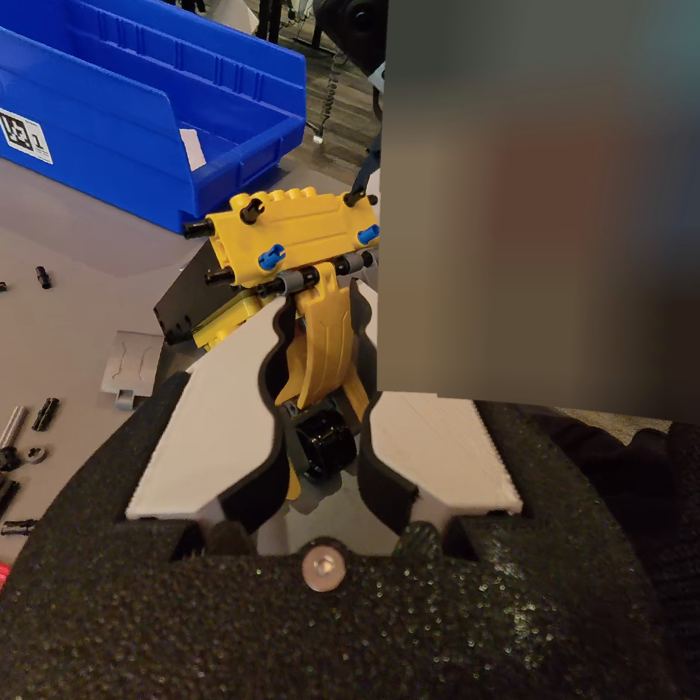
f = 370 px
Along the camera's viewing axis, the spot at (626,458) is 0.265m out.
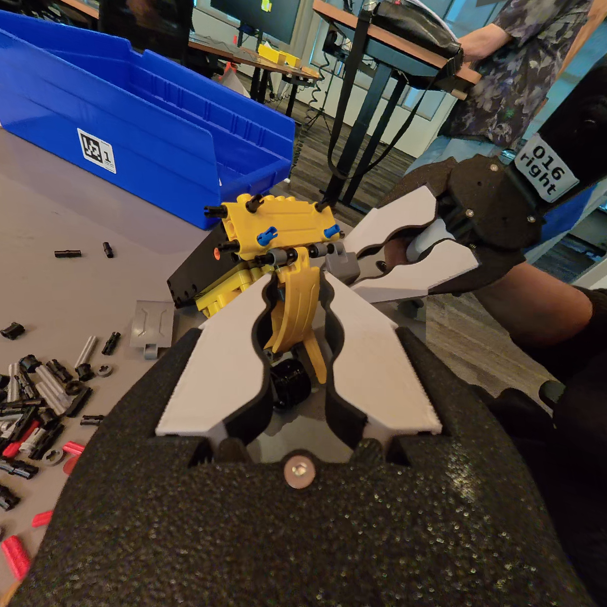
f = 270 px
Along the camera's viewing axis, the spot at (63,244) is 0.219m out.
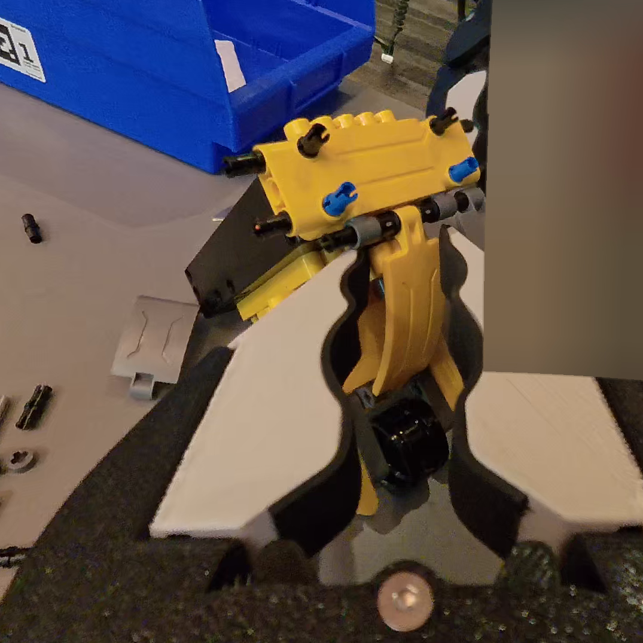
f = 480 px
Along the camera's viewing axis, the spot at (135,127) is 0.304m out.
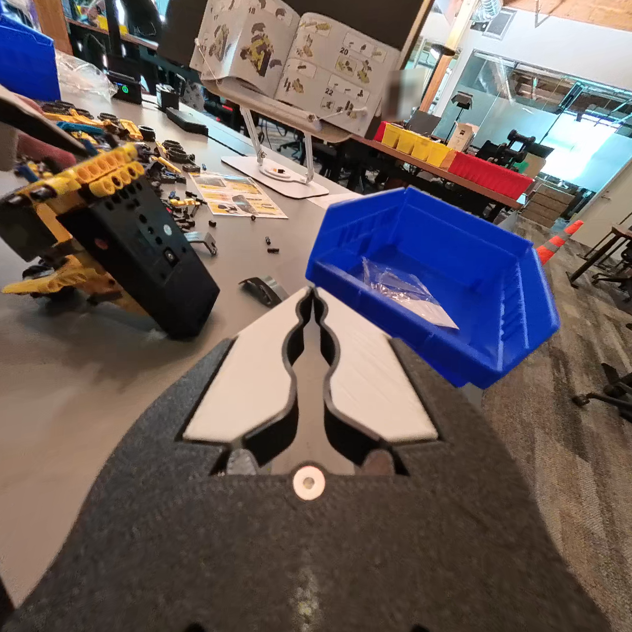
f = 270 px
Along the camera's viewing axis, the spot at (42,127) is 0.168m out.
